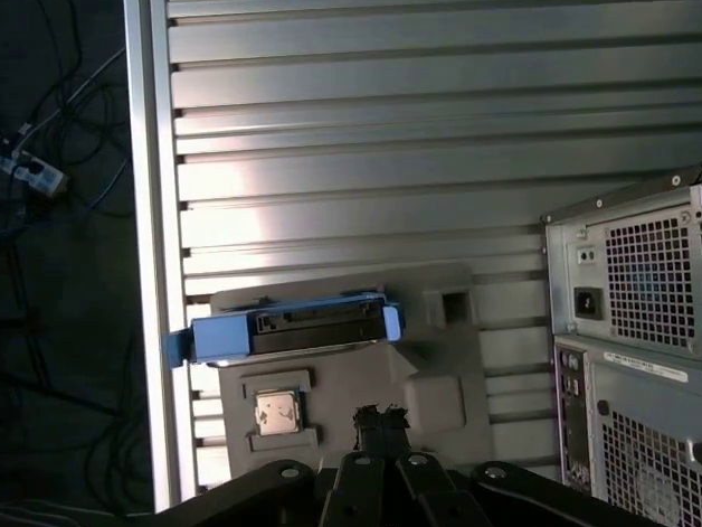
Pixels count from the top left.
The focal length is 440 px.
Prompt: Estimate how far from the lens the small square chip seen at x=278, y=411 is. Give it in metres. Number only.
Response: 0.347

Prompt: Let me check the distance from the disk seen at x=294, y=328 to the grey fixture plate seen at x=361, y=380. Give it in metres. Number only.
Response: 0.164

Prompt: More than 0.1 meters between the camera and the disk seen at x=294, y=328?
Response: yes

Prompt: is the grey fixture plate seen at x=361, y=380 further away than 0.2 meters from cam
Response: yes

